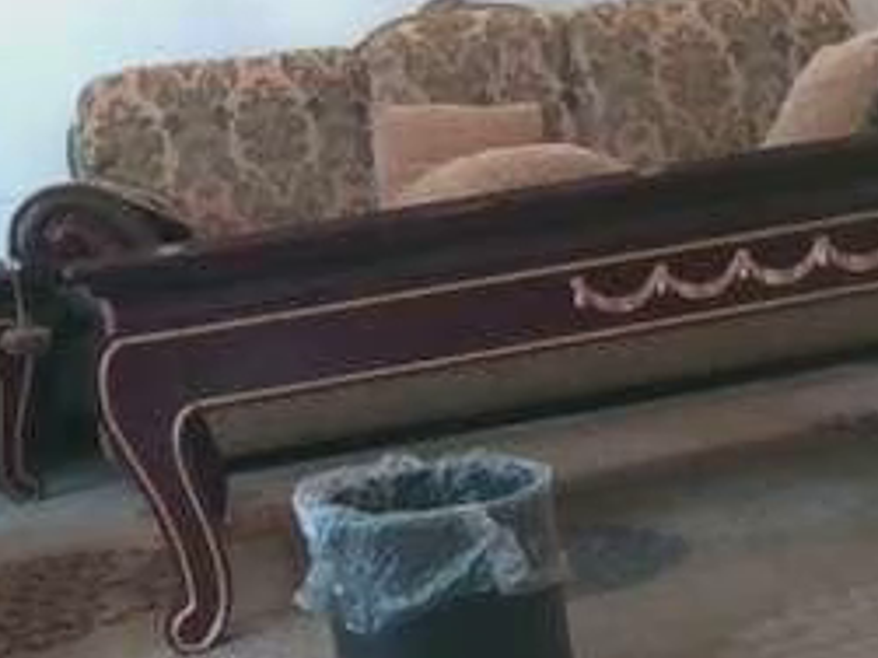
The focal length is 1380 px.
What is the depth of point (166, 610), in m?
2.003
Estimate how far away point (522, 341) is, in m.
1.726
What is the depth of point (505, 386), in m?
2.970
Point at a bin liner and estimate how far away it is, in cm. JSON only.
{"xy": [411, 537], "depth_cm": 116.2}
